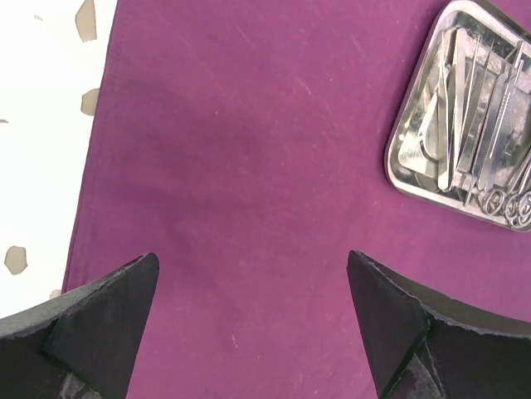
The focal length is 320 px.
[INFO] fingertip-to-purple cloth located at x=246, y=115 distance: 11.5 cm
